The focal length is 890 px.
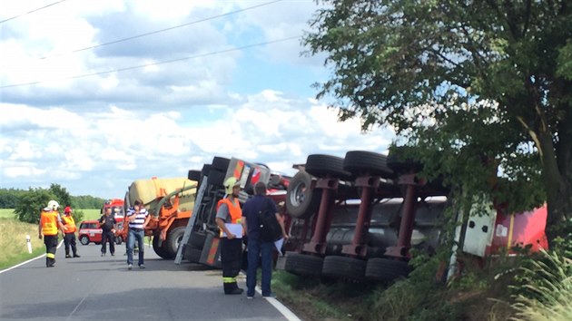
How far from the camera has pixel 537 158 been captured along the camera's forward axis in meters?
10.8

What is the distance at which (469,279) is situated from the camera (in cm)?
1066

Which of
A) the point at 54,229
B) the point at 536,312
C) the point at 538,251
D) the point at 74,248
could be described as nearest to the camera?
the point at 536,312

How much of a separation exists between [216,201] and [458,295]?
9.35 meters

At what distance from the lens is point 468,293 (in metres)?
10.8

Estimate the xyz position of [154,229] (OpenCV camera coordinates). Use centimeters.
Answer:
(-366, 194, 2492)

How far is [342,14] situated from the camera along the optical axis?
34.1ft

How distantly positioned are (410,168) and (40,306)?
5.69m

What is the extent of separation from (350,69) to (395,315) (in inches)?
134

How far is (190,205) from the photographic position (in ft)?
82.5

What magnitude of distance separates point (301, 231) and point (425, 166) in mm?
6038

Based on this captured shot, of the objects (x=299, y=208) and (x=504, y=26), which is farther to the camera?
(x=299, y=208)

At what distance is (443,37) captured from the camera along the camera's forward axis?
30.4ft

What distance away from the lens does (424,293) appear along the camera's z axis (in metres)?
11.4

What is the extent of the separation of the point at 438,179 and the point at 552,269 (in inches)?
125

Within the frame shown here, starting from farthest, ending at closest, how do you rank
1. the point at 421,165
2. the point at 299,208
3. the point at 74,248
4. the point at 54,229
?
the point at 74,248 > the point at 54,229 > the point at 299,208 > the point at 421,165

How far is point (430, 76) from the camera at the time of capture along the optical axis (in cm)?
970

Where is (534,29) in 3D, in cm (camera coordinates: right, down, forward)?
(277, -146, 997)

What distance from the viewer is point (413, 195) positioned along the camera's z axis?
13008mm

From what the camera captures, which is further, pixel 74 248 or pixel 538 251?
pixel 74 248

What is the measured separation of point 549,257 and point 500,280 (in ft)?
4.01

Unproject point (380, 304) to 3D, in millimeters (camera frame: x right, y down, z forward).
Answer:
(1255, 1904, 11812)

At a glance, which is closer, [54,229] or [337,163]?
[337,163]
